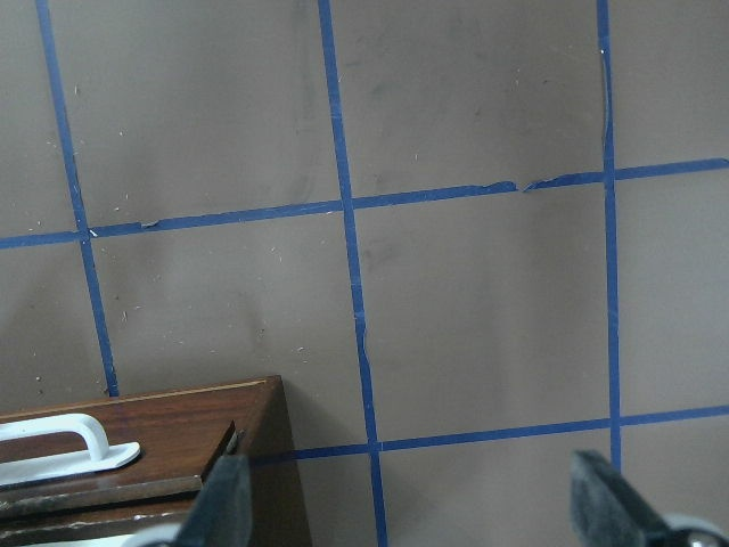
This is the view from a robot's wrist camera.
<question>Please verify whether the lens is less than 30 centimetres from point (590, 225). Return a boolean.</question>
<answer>False</answer>
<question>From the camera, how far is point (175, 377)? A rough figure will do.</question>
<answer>About 51 centimetres.</answer>
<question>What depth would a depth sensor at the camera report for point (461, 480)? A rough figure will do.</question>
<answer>About 53 centimetres.</answer>
